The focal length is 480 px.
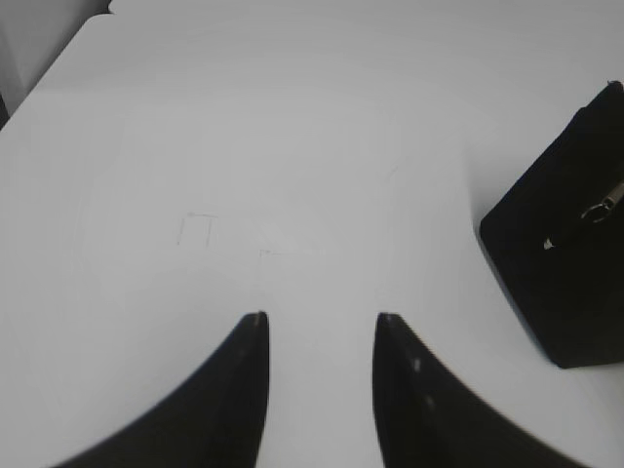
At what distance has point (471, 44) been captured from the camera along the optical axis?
604 millimetres

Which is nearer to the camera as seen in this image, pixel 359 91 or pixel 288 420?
pixel 288 420

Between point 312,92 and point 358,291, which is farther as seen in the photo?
point 312,92

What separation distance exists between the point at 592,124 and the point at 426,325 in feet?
0.526

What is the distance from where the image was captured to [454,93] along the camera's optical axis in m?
0.525

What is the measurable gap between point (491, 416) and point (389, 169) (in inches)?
14.34

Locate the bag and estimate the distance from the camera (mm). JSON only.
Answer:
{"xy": [565, 263], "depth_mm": 303}

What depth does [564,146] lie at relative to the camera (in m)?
0.304

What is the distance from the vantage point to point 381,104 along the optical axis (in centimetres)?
49.5

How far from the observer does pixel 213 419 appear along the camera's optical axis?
0.237ft

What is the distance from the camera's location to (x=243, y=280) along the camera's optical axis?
337mm

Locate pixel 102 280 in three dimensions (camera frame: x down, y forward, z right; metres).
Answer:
(0.040, 0.324, -0.143)

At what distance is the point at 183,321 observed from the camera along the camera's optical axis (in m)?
0.312

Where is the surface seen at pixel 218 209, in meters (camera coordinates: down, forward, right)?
(-0.009, 0.378, -0.076)

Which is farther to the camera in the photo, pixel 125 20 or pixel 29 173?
pixel 125 20

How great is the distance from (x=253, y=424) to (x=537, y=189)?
0.942 ft

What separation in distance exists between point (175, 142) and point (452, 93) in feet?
0.987

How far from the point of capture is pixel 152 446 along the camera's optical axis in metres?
0.065
